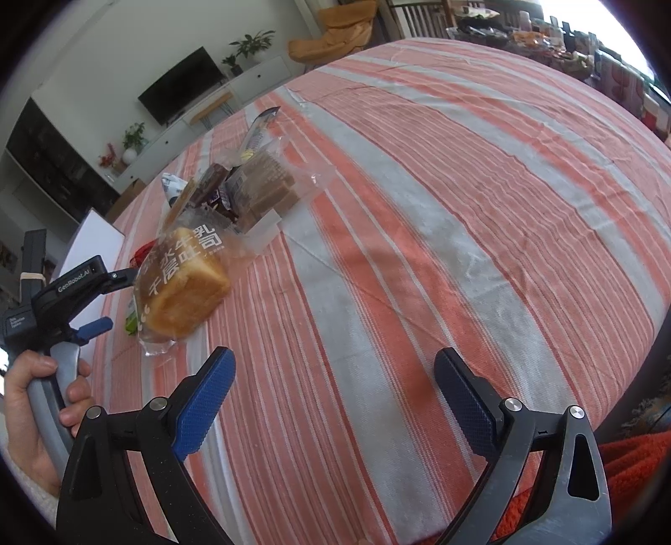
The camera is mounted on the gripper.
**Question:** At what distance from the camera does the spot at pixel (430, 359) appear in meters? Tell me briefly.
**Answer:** About 0.115m.

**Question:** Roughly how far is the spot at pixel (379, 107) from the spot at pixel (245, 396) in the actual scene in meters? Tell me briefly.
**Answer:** Looks like 0.313m.

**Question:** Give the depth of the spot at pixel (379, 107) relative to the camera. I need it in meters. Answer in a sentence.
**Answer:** The spot at pixel (379, 107) sits about 0.252m away.

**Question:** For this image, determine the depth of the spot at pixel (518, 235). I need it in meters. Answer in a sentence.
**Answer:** Its depth is about 0.124m.

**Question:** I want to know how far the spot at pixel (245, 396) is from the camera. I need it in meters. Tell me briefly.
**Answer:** About 0.140m.

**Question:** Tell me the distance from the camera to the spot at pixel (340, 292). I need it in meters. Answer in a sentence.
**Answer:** It's about 0.153m away.

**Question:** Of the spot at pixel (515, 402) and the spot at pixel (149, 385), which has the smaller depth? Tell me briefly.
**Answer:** The spot at pixel (515, 402), I think.

